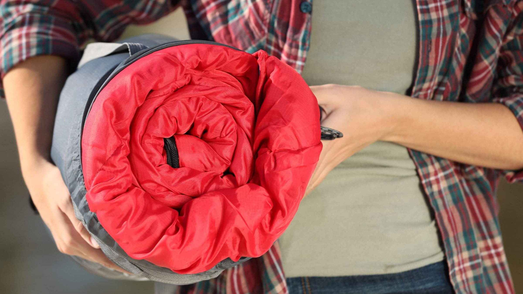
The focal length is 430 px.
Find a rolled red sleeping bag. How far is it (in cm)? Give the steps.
Location: (213, 148)
Endpoints: (92, 211), (311, 93)
Size in the image = sqrt((311 - 92)**2 + (211 - 93)**2) = 249 px
Real size ~ 21.7 cm
Distance from the camera = focal length * real size / size in the image = 430 * 21.7 / 249 = 37.5 cm
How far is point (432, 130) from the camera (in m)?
0.592
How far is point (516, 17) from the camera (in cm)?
59.0
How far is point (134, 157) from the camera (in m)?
0.367
